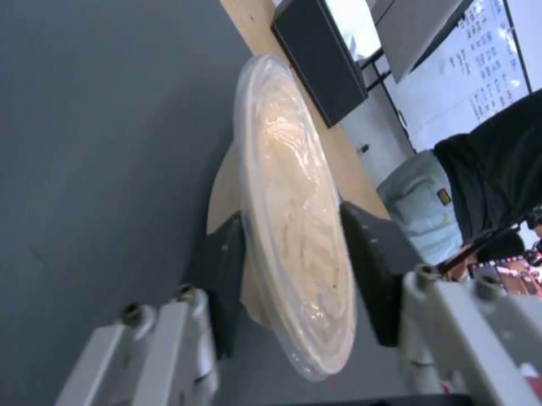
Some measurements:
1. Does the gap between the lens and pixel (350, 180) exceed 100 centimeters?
No
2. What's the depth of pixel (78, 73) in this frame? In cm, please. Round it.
16 centimeters
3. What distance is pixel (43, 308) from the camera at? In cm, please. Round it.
11 centimeters
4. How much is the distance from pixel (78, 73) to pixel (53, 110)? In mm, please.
29 millimeters
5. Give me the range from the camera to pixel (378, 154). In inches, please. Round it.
113 inches
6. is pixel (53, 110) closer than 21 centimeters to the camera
Yes
